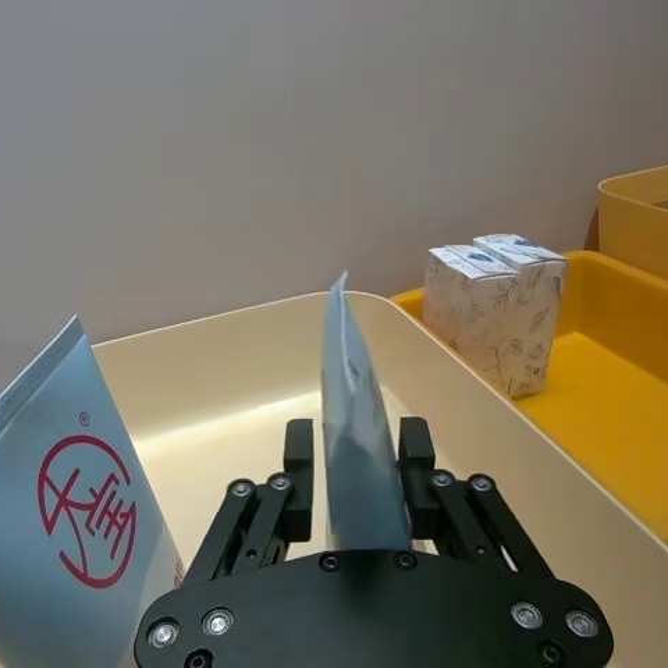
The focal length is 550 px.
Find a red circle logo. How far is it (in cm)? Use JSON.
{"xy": [84, 486], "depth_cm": 13.6}
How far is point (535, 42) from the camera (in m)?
0.37
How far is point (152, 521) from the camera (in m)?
0.16
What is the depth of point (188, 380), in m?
0.38
